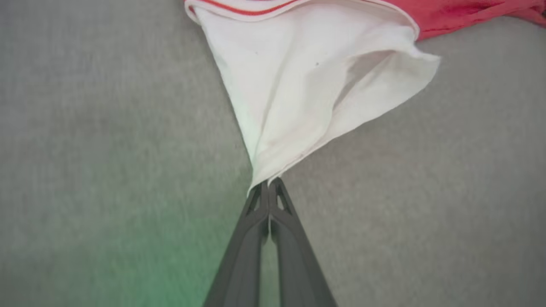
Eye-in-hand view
Input: Compute the depth of the spot at [162, 86] in camera coordinates. Answer in millimeters.
Output: 128
Input: Estimate the camera's range to the spot at [424, 156]. Answer in millimeters.
Output: 131
Input: I'm trying to figure out if the spot at [469, 25] or the spot at [274, 56] is closer to the camera. Which?
Output: spot at [274, 56]
Input: Is the spot at [40, 198] less than 200 mm away from where the picture was taken? (yes/no)
Output: Yes.
Input: For the log: distance between the spot at [161, 123] and the spot at [162, 86]? Answer in millimeters.
Output: 25
Input: Quick sanity check: the spot at [161, 123] more than 80 mm out from the camera? (yes/no)
Output: Yes.
Input: The spot at [96, 222] is how far from the camera? Answer in millimeters.
Output: 101
